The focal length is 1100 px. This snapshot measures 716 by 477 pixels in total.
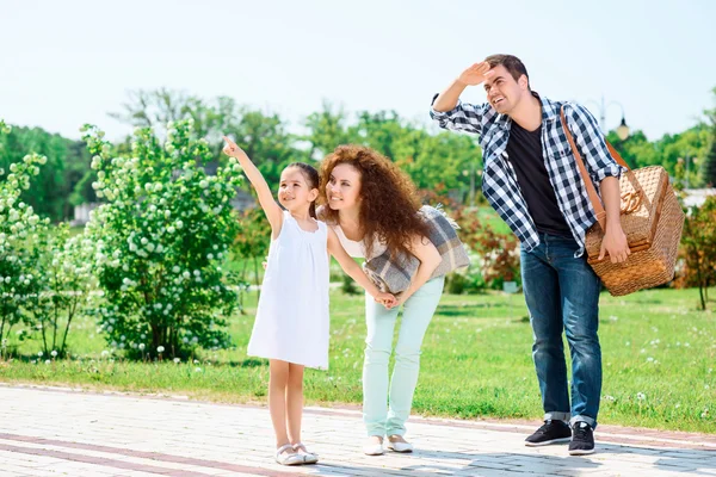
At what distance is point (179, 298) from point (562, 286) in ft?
22.7

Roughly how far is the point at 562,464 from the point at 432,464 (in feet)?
2.15

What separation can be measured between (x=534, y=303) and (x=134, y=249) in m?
6.66

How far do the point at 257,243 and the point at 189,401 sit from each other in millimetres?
16357

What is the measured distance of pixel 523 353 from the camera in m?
13.6

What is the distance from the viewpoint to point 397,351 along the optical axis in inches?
239

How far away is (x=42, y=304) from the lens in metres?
12.4

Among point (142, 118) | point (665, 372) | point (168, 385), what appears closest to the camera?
point (168, 385)

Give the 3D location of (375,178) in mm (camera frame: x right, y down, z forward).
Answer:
(96, -335, 6098)

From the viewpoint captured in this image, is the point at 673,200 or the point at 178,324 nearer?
the point at 673,200

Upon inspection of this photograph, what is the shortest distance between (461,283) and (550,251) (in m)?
24.3

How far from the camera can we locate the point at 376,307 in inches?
240

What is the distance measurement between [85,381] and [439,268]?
486 centimetres

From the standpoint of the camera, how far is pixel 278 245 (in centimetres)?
585

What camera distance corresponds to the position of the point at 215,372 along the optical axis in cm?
1003

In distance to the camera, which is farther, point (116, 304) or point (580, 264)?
point (116, 304)

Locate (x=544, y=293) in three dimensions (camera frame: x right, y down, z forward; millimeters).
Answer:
(1056, 314, 6211)

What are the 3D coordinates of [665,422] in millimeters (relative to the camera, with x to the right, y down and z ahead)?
(1998, 1199, 7141)

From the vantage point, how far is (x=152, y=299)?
485 inches

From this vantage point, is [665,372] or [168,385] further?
[665,372]

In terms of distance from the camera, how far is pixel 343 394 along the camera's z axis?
8594 mm

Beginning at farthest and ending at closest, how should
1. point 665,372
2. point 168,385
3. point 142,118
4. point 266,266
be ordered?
point 142,118
point 665,372
point 168,385
point 266,266

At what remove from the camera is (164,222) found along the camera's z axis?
40.4 feet
